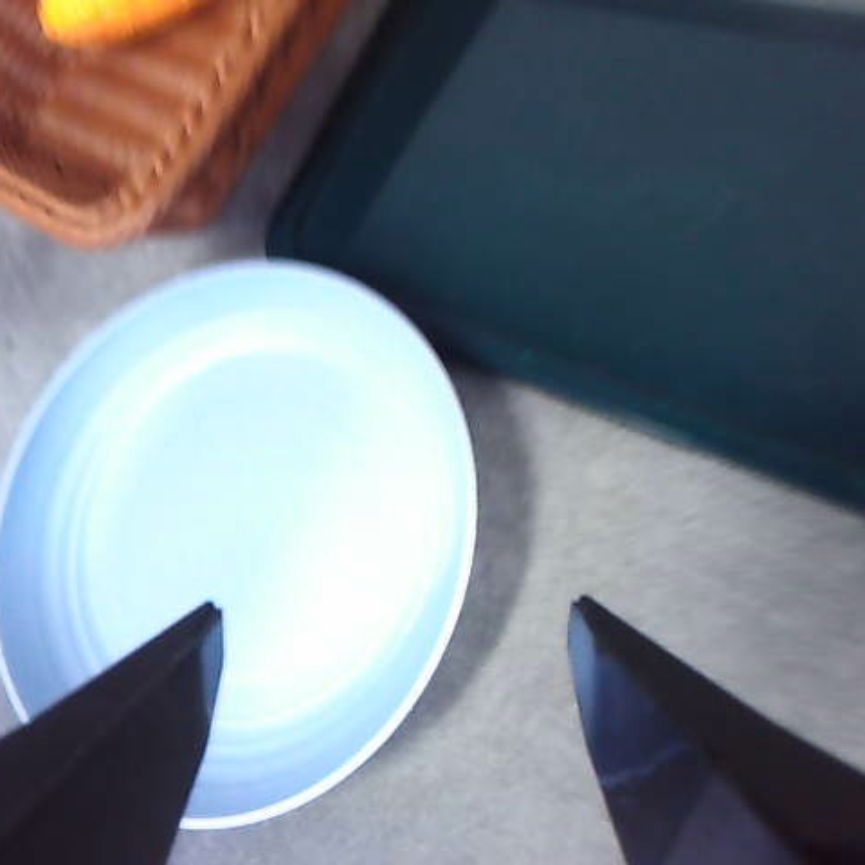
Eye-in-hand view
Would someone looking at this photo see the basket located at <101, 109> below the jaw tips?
no
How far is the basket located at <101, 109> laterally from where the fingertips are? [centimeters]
left 14.0
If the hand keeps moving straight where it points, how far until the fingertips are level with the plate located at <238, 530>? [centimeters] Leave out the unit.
17.1
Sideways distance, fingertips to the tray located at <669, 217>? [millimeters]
right 93
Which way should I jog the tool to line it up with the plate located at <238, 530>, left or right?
left
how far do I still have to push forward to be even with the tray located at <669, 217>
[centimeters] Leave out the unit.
18.2
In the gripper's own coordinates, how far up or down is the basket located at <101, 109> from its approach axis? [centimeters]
up 7.4
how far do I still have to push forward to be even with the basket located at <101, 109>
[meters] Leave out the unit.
0.317
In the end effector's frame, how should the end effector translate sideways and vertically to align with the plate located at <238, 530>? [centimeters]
left 6.0 / down 7.6
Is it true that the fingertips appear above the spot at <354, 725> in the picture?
yes
